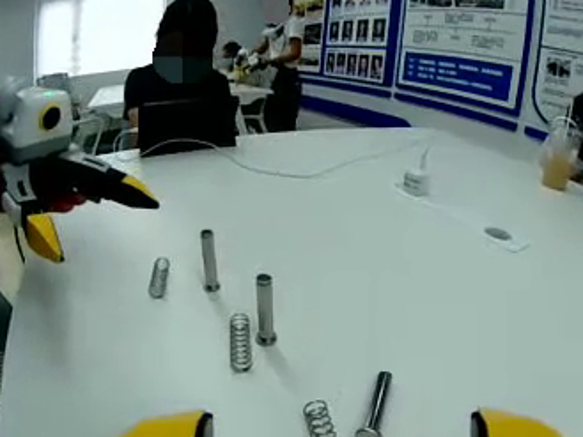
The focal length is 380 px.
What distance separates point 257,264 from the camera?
0.39 m

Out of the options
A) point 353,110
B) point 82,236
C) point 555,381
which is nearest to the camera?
point 555,381

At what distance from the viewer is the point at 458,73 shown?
7.701ft

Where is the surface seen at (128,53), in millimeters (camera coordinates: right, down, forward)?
(-2076, -2041, 4023)

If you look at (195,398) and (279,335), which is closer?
(195,398)

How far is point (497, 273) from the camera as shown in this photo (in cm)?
37.5

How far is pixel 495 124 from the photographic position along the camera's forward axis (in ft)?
7.12

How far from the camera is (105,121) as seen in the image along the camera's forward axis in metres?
2.10

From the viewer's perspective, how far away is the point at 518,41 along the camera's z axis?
1.84m

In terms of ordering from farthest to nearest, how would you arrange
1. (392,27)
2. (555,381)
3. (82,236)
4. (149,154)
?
(392,27) > (149,154) > (82,236) > (555,381)

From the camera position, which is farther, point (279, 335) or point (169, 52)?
point (169, 52)

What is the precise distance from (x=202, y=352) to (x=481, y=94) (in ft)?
8.37

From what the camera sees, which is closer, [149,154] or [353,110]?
[149,154]

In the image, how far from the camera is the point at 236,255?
40.2cm

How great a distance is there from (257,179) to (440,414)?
0.50m

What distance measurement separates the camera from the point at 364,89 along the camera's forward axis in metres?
3.36

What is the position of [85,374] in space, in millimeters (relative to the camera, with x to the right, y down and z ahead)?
(-159, 112, 233)

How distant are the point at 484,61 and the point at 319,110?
2218 millimetres

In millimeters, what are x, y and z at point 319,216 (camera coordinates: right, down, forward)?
(38, -2, 504)

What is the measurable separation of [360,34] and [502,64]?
5.247 feet

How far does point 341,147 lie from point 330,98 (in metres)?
3.23

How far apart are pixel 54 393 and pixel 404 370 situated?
263 millimetres

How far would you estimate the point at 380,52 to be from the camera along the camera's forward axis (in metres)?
3.04
